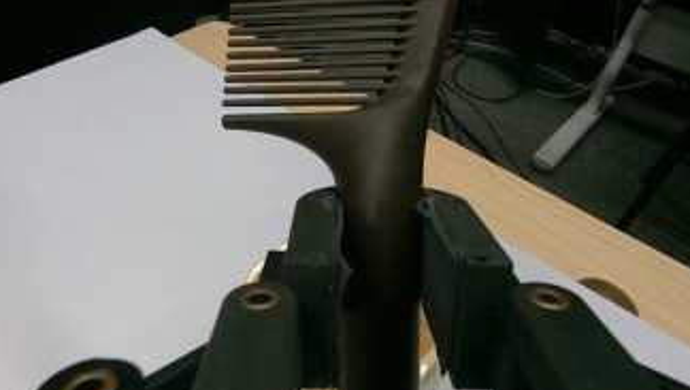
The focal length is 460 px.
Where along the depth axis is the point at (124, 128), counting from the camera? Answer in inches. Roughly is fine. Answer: 17 inches.
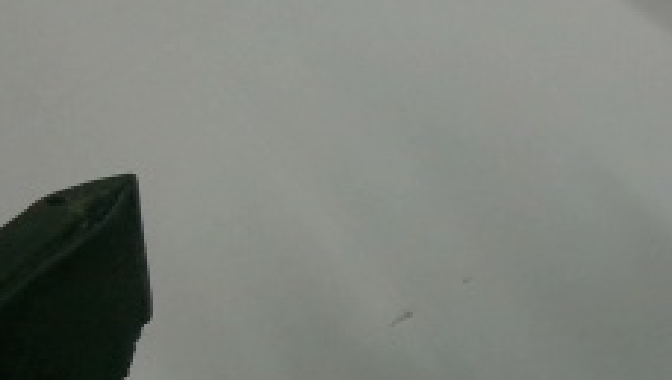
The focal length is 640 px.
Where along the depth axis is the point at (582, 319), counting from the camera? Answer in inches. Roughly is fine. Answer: 6 inches.
